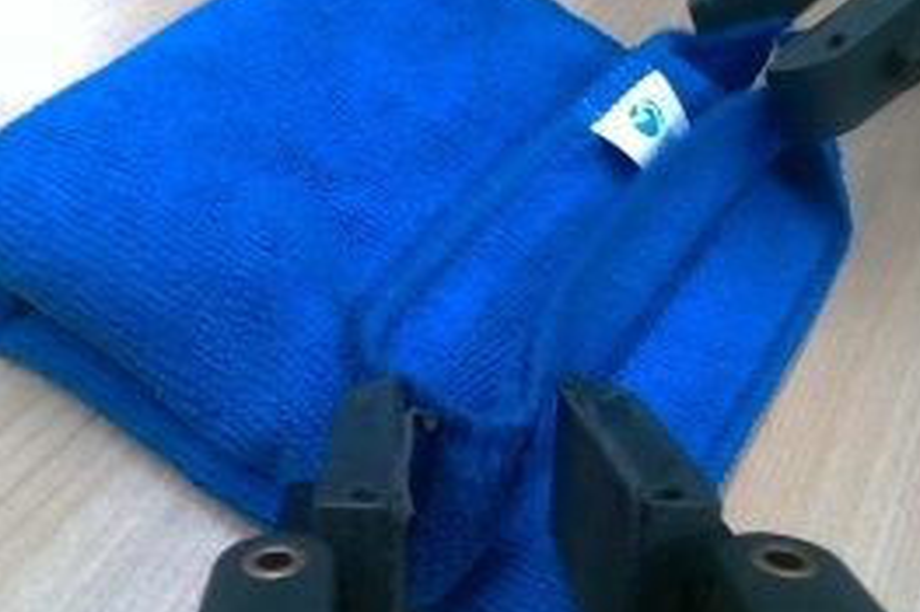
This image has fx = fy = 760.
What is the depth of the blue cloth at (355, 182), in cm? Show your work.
Actual span ≈ 13.6 cm
Endpoints: (134, 53), (753, 415)
Apparent span = √((753 - 134)² + (415 - 53)²) = 717 px
Distance from the camera = focal length × actual span / apparent span = 760 × 13.6 / 717 = 14.4 cm
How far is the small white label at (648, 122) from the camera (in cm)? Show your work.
Actual span ≈ 1.2 cm
Endpoints: (623, 97), (665, 139)
Apparent span = √((665 - 623)² + (139 - 97)²) = 59 px
Distance from the camera = focal length × actual span / apparent span = 760 × 1.2 / 59 = 15.5 cm
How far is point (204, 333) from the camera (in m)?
0.118
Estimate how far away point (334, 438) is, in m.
0.084
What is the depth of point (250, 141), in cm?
13.7
